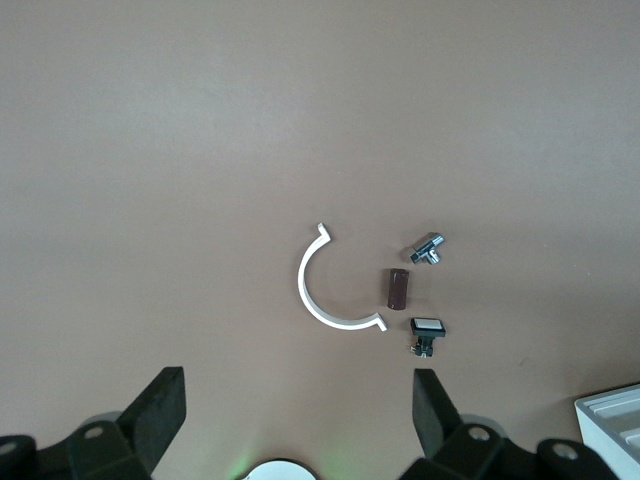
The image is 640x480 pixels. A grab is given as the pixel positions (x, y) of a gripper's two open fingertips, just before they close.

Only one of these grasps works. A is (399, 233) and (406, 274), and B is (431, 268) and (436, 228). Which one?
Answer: B

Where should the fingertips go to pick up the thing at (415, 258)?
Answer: [[418, 236], [437, 266]]

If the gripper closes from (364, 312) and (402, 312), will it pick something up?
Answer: No

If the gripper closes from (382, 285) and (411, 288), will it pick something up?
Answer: Yes

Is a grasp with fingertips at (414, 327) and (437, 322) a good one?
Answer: No

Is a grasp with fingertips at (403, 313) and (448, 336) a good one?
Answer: Yes

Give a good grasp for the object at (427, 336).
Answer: [[408, 338], [448, 333]]

